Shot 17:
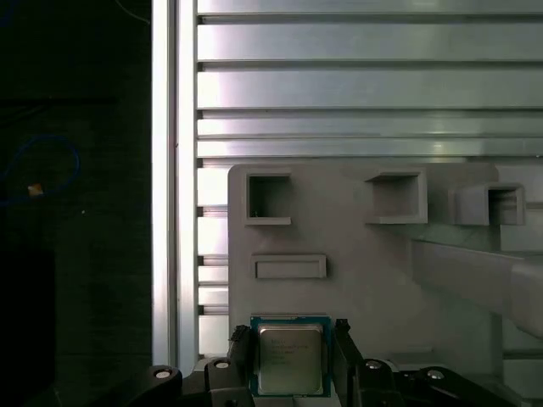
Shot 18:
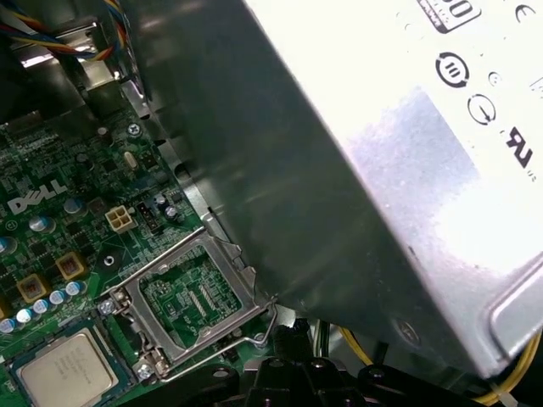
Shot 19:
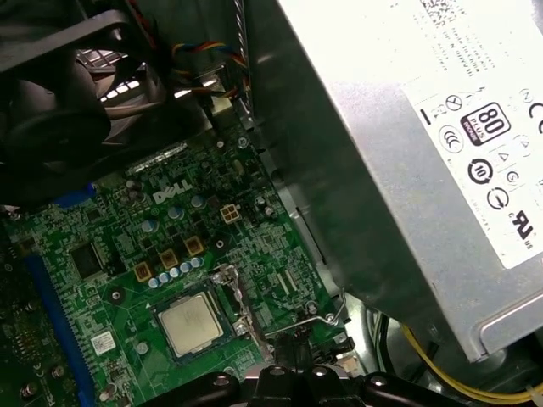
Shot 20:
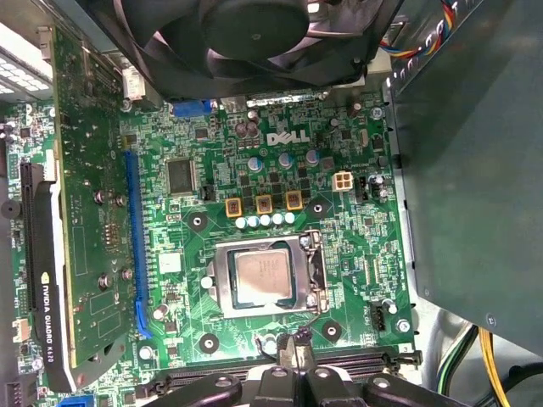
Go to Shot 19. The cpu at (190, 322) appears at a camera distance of 21 cm.
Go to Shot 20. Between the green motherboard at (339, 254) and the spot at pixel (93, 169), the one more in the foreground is the spot at pixel (93, 169).
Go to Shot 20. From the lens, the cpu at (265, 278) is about 20 cm away.
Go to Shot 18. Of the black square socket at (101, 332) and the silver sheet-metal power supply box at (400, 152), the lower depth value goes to the silver sheet-metal power supply box.
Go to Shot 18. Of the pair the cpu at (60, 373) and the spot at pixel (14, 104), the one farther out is the cpu at (60, 373).
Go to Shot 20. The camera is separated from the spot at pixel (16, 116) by 21 cm.
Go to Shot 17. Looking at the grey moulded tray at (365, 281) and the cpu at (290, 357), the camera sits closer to the cpu.
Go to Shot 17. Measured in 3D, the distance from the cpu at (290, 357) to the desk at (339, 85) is 22 cm.
